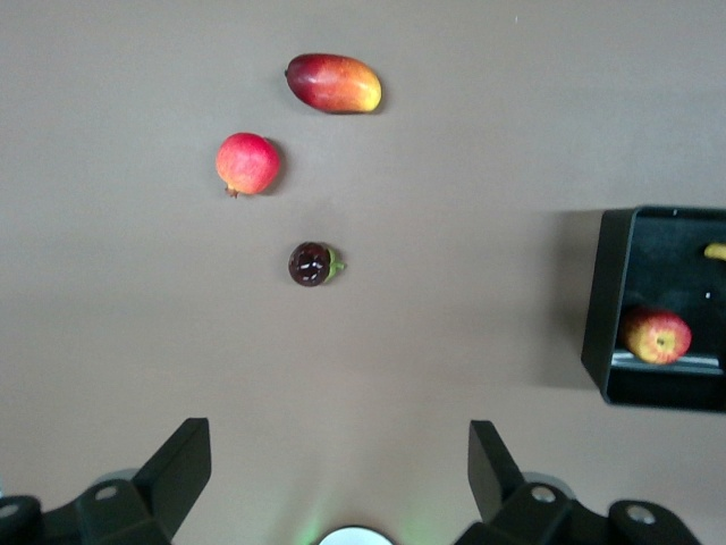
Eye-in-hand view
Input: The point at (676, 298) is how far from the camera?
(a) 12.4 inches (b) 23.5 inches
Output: (b)
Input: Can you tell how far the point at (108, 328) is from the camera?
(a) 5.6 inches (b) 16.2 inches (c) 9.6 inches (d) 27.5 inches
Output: (d)
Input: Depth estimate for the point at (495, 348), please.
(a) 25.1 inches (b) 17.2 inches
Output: (a)
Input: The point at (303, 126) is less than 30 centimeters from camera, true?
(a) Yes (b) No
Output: (b)
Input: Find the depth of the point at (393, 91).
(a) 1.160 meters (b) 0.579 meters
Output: (b)
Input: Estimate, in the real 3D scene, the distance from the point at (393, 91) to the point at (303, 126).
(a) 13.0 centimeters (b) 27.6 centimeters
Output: (a)
